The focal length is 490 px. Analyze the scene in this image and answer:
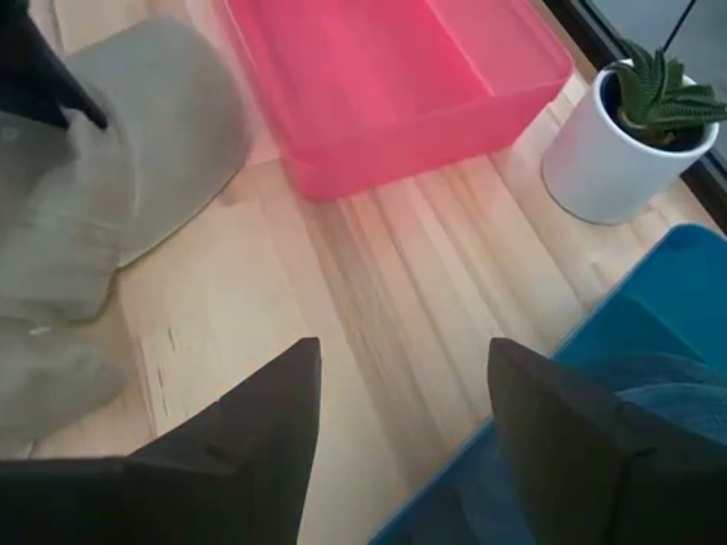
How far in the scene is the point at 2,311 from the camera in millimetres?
246

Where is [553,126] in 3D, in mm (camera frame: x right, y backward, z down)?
(142, -369, -109)

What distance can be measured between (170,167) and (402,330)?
0.17 metres

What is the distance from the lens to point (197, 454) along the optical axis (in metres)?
0.06

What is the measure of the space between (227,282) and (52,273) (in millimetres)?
89

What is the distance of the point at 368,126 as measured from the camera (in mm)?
350

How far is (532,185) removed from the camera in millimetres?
342

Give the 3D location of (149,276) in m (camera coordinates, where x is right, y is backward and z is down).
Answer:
(-0.124, -0.284, 0.002)

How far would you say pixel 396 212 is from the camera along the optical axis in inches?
12.64

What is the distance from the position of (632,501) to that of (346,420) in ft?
0.70

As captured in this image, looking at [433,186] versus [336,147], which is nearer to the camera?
[336,147]

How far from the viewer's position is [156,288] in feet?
0.93

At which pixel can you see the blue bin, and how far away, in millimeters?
[683, 348], 297 millimeters

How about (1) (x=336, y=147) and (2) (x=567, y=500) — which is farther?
(1) (x=336, y=147)

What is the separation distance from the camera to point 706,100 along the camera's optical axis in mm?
268

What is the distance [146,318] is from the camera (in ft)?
0.90

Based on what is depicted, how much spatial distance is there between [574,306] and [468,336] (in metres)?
0.07

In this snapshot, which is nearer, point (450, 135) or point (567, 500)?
point (567, 500)
